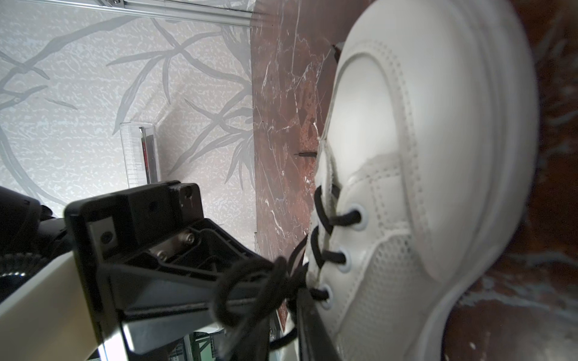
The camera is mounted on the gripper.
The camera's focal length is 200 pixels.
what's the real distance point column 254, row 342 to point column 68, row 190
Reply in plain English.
Just about 35.9 in.
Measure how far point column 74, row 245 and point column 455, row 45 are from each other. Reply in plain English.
Best guess: 6.8 in.
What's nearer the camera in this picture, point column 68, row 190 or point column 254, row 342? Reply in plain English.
Point column 254, row 342 is closer to the camera.
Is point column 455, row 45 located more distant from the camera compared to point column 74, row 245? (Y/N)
N
